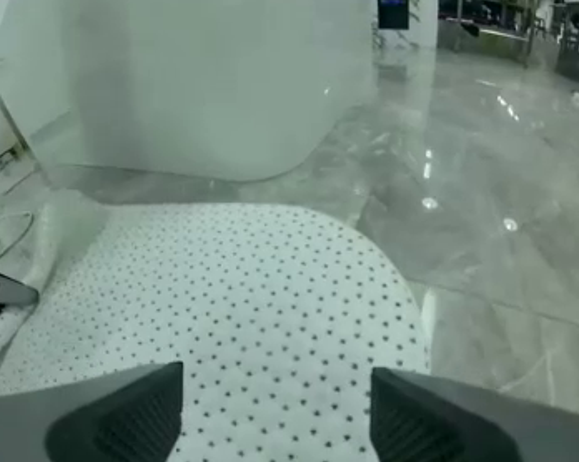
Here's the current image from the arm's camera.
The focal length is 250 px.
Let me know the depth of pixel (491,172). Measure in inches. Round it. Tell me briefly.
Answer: In this image, the depth of pixel (491,172) is roughly 14 in.
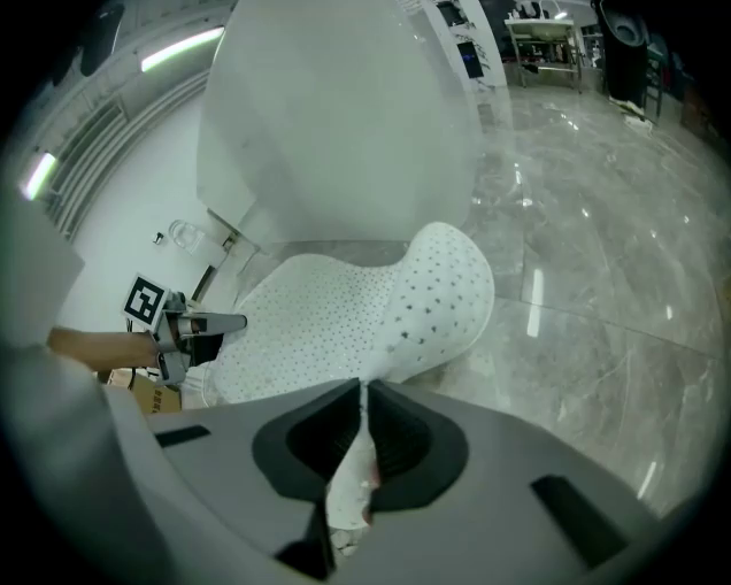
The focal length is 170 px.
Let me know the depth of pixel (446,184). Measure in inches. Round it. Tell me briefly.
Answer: In this image, the depth of pixel (446,184) is roughly 10 in.
